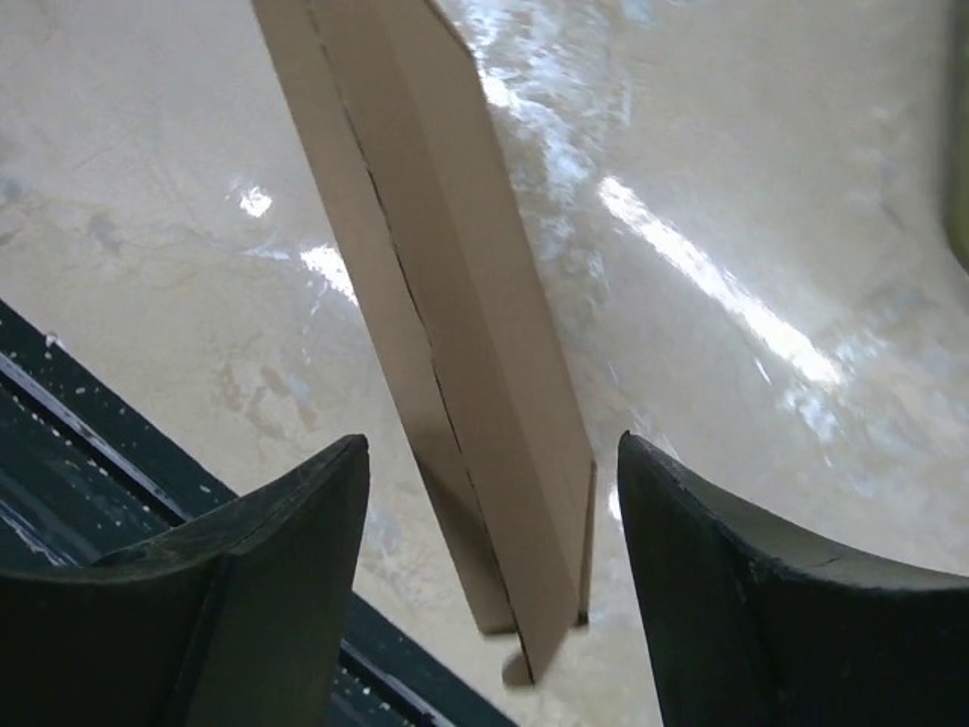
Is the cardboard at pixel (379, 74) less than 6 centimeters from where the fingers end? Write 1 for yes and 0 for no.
0

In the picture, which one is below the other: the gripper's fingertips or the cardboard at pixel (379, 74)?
the gripper's fingertips

